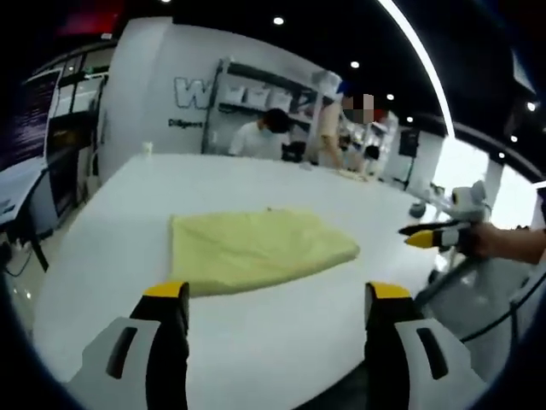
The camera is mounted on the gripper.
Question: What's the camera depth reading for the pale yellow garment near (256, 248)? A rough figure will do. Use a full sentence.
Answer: In this image, the depth of the pale yellow garment near (256, 248) is roughly 329 mm.

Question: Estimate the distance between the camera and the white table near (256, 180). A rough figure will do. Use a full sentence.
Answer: The white table near (256, 180) appears at a camera distance of 740 mm.

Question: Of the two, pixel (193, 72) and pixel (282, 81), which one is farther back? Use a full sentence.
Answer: Given pixel (193, 72) and pixel (282, 81), the farther one from the lens is pixel (282, 81).

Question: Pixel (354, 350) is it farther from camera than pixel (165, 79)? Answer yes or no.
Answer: no

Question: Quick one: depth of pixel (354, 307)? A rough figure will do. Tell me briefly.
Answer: Along the camera's viewing axis, pixel (354, 307) is 238 mm out.

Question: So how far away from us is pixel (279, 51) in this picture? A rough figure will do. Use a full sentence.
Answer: From the viewpoint of this photo, pixel (279, 51) is 2314 mm away.

